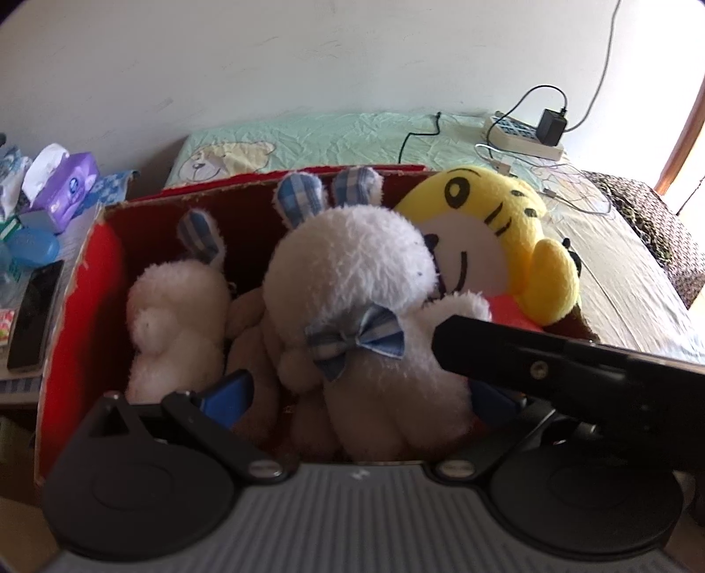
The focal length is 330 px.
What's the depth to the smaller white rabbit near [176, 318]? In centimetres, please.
The range from the camera to the smaller white rabbit near [176, 318] is 15.0 cm.
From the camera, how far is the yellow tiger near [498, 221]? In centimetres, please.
In camera coordinates, the yellow tiger near [498, 221] has a depth of 15.5 cm.
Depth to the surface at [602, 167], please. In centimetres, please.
From the lens, the surface at [602, 167] is about 81.0 cm away.
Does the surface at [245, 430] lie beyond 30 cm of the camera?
no
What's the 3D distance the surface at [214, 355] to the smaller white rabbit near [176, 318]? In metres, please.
A string stretched from the surface at [214, 355] to the smaller white rabbit near [176, 318] would measure 0.029 m.
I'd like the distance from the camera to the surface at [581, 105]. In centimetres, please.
The estimated depth of the surface at [581, 105] from the camera is 60.9 cm.
